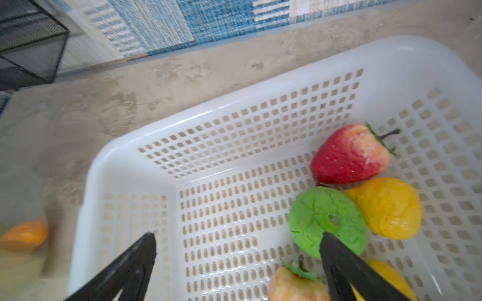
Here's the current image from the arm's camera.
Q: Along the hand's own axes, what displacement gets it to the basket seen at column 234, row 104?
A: 0.2 centimeters to the left, 4.7 centimeters up and 10.8 centimeters forward
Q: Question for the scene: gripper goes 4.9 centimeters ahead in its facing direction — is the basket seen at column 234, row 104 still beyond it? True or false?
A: True
